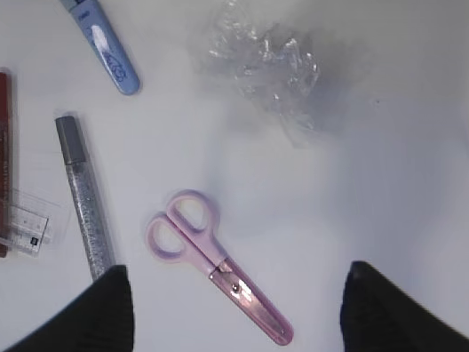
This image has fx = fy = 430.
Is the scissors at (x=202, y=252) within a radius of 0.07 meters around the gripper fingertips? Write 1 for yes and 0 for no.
0
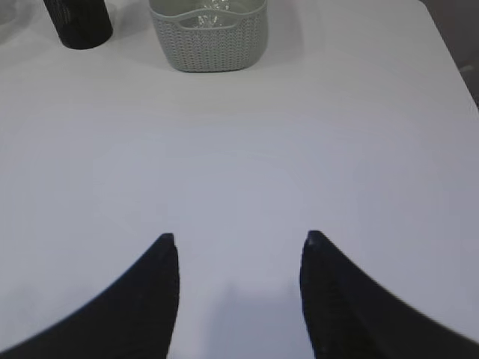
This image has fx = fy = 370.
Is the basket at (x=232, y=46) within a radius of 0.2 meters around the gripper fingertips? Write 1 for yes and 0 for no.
0
